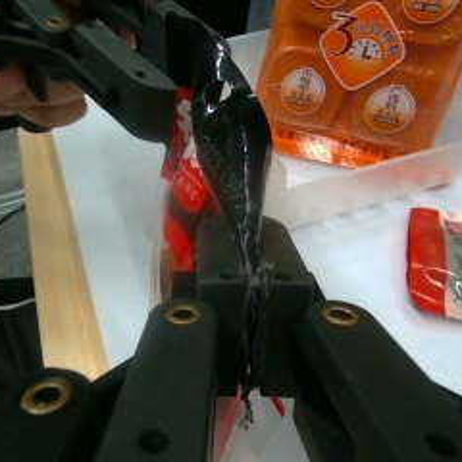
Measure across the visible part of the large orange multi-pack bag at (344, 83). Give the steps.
Physical size ≈ 14.8 cm
Endpoints: (258, 83), (457, 83)
Apparent size = 457 − 258 = 199 px
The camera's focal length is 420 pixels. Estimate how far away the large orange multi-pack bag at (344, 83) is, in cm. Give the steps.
Depth = focal length × physical size / apparent size = 420 × 14.8 / 199 = 31.2 cm
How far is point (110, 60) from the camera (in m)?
0.105
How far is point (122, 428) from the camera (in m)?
0.048
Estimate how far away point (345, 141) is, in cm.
34.8
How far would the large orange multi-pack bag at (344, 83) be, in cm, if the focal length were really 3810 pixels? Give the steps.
Depth = focal length × physical size / apparent size = 3810 × 14.8 / 199 = 283.4 cm
